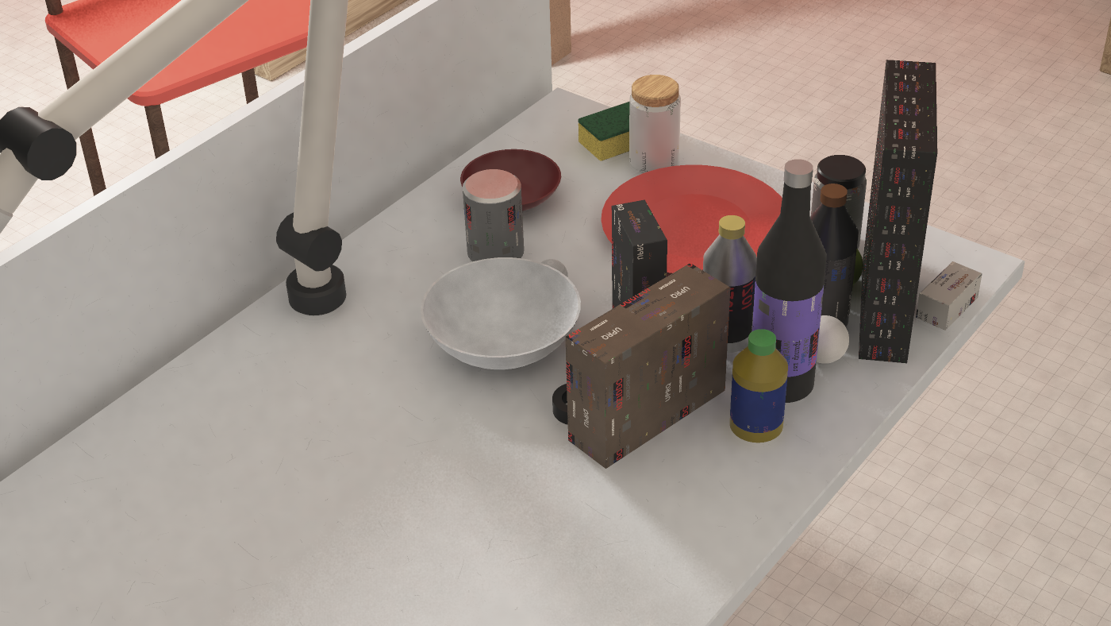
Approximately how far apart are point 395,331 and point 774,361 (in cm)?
49.1

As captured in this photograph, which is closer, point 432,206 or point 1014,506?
point 432,206

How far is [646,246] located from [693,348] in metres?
0.133

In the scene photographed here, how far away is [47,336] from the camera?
5.927ft

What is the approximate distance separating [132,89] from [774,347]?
72.8 centimetres

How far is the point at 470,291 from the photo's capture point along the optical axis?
2002mm

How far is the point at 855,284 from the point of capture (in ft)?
6.688

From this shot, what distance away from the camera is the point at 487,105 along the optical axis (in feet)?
7.660

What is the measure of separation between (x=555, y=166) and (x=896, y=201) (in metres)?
0.574

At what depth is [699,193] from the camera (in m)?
2.196

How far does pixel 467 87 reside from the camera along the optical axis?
2.278 m

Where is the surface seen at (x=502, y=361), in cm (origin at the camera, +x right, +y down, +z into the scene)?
(-6.1, 5.6, 186.6)

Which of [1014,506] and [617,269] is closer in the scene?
[617,269]

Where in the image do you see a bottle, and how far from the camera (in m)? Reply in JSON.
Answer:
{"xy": [759, 389], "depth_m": 1.770}

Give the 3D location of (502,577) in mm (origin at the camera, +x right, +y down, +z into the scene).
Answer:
(-55, 273, 1674)

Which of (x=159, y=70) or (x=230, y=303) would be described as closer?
(x=159, y=70)

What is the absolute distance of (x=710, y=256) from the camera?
188.0cm

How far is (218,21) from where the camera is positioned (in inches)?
66.80

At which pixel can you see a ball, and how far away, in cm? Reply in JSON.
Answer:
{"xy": [832, 340], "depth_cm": 188.5}
